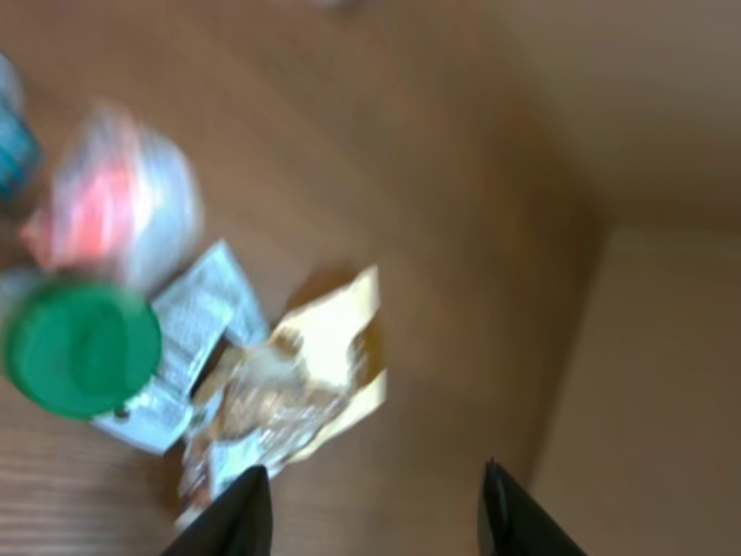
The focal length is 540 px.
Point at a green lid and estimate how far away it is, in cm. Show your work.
Position in the image: (82, 341)
Endpoints: (35, 297), (133, 395)
Size in the image = √((133 − 35)² + (395 − 297)²) = 139 px
Actual size ≈ 6.5 cm
Distance = focal length × actual size / size in the image = 540 × 6.5 / 139 = 25.3 cm
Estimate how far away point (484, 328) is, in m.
0.718
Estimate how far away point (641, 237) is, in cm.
97.1
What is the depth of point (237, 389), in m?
0.391
